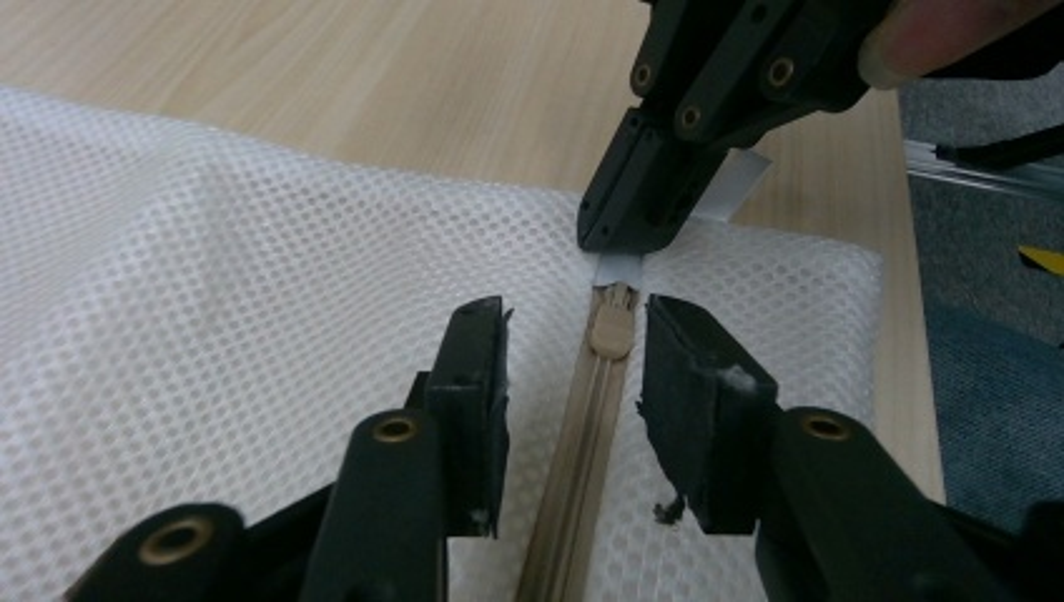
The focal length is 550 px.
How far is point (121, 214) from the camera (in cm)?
15.7
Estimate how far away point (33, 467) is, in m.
0.122
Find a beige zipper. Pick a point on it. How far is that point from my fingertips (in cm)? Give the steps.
Where the fingertips would meet: at (581, 332), depth ≈ 11.2 cm
Beige zipper: at (563, 535), depth ≈ 11.7 cm
Forward = object depth − fingertip depth = 11.7 − 11.2 = 0.5 cm
Right of the fingertips ≈ -0.3 cm
Down from the fingertips ≈ 4.4 cm
Straight-line distance = √(forward² + right² + down²) = √(0.5² + (-0.3)² + 4.4²) = 4.4 cm
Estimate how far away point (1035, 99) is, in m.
1.145
